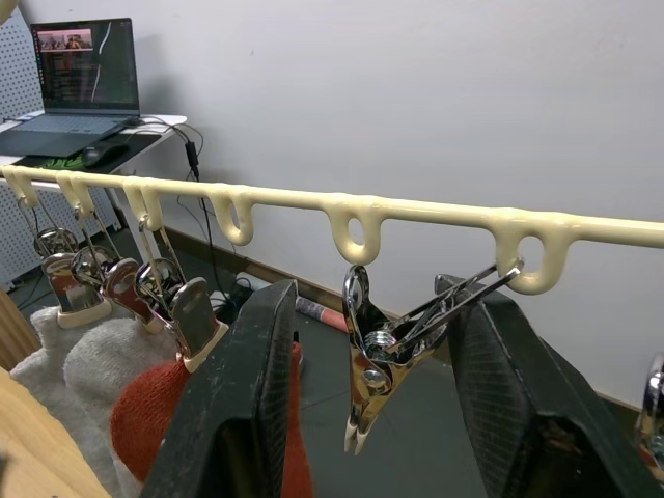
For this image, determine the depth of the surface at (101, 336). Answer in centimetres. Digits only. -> 17.2
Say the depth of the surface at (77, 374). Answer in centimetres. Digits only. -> 17.4
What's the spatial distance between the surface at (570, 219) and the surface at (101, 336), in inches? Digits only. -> 7.0
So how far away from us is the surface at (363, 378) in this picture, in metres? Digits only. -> 0.095
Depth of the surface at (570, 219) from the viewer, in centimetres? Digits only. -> 8.0
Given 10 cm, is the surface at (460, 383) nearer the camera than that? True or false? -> True.
